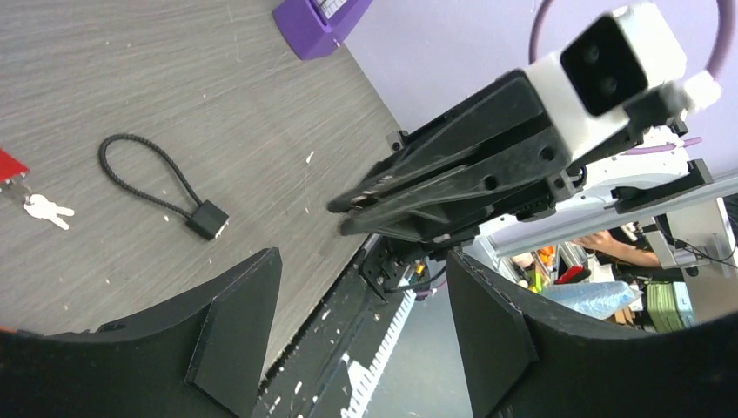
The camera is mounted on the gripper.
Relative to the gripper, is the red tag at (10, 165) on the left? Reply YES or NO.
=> YES
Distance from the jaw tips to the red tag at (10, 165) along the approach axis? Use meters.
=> 0.13 m
